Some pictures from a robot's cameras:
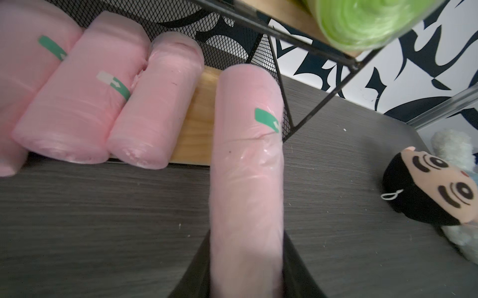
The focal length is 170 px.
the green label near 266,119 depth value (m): 0.088
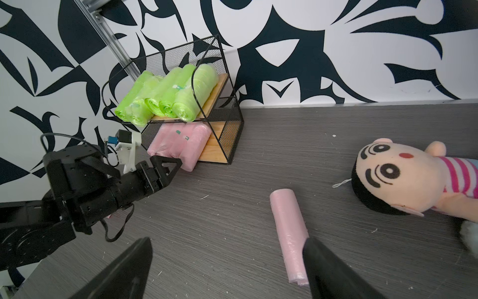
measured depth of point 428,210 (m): 0.274
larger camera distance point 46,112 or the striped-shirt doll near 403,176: point 46,112
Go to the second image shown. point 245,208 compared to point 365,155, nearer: point 365,155
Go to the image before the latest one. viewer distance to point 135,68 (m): 0.163
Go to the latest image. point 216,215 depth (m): 0.393
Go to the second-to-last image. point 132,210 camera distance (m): 0.149
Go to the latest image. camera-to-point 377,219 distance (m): 0.290
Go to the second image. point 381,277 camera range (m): 0.247
